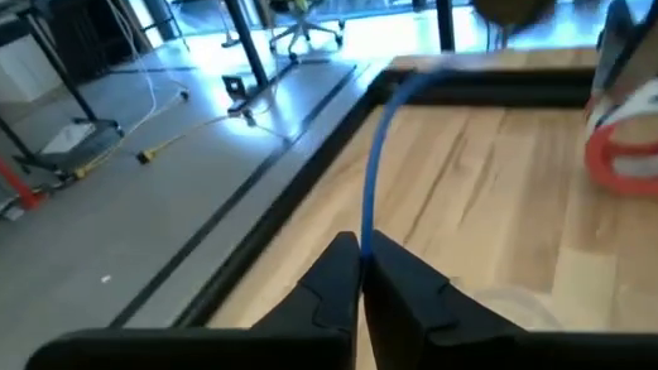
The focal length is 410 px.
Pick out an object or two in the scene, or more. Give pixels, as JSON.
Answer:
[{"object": "blue cord", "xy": [364, 226]}]

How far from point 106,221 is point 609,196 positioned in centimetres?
230.1

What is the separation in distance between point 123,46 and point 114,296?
10.815ft

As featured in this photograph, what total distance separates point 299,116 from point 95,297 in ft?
4.807

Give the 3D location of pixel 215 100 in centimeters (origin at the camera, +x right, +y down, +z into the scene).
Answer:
(-86.6, -64.2, 307.1)

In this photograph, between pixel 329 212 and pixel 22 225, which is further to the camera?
pixel 22 225

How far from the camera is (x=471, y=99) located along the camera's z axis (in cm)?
55.4

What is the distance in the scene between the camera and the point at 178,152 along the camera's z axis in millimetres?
2571

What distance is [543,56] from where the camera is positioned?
1.943 ft

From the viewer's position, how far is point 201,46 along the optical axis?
4089 millimetres

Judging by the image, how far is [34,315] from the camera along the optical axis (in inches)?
67.06

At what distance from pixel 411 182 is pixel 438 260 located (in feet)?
0.391

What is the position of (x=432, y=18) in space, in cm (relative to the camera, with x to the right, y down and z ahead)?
(77.8, -125.7, 309.1)

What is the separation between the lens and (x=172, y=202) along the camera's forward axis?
2122 mm

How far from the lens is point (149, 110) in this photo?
325.2cm

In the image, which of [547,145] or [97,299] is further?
[97,299]

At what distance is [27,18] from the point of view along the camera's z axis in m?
2.450

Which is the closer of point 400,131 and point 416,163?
point 416,163
